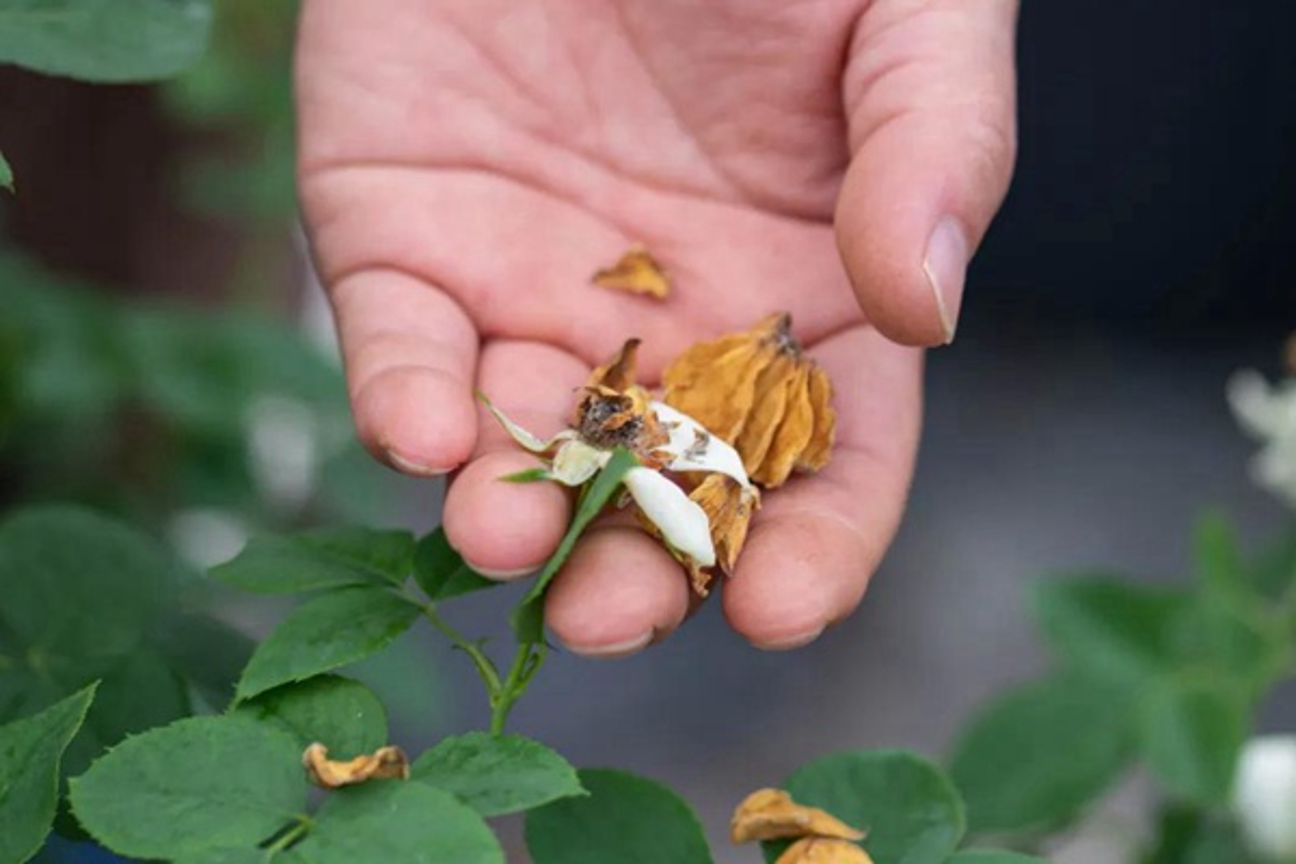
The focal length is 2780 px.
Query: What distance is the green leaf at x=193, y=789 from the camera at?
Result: 35.0cm
